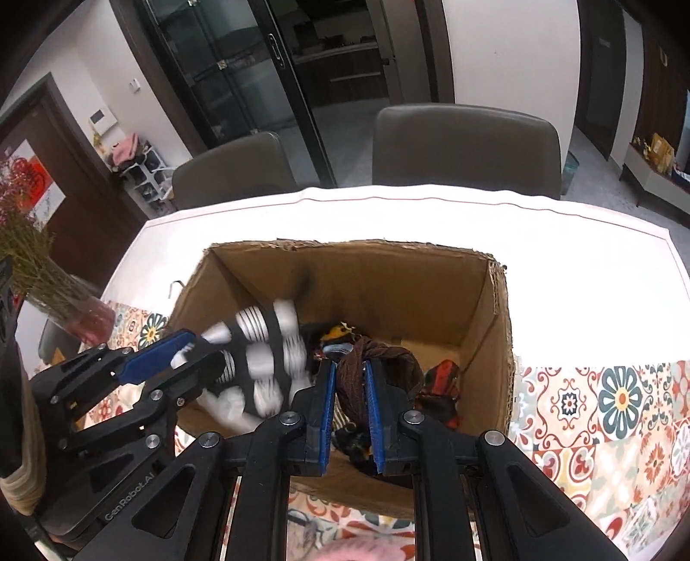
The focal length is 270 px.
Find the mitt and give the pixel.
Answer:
(259, 358)

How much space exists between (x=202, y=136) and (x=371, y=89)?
205.2 centimetres

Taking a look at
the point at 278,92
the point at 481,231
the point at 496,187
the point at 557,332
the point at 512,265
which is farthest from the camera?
the point at 278,92

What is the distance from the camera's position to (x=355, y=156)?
6.215 feet

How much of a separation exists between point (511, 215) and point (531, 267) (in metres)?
0.102

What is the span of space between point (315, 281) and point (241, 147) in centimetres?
46.3

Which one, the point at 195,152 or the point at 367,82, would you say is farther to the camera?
the point at 367,82

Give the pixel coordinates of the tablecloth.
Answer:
(604, 401)

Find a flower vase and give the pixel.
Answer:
(86,315)

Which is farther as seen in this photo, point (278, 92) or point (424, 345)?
point (278, 92)

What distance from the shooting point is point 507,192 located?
14.28 inches

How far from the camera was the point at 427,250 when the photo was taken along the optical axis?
0.521 ft

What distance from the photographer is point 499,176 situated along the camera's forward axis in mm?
396

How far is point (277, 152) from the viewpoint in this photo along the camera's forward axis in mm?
475

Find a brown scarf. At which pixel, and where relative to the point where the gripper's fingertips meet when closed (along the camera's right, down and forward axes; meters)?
(353, 377), offset (0.001, -0.001, -0.014)

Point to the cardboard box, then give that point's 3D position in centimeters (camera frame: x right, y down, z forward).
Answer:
(496, 311), at (8.5, 0.8, 13.6)

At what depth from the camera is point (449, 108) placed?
366 mm

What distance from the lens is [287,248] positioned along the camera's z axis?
7.57 inches

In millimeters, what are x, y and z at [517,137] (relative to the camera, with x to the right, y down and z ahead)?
(303, -287, 343)

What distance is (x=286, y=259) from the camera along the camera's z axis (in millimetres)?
202

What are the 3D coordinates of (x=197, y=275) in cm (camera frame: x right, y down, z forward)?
(-13.2, -1.9, 20.4)

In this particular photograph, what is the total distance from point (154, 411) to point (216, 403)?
5.7 cm
